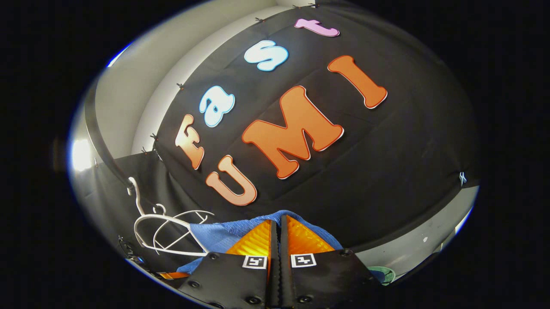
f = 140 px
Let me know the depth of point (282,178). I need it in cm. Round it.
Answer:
It's roughly 65 cm from the lens.
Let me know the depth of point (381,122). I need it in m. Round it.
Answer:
0.45 m from the camera.
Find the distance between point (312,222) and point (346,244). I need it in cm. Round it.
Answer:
I'd say 36 cm.
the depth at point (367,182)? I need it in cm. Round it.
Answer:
Looks like 54 cm.
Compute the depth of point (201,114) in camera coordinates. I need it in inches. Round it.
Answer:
Approximately 28 in.
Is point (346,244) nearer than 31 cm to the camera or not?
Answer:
no
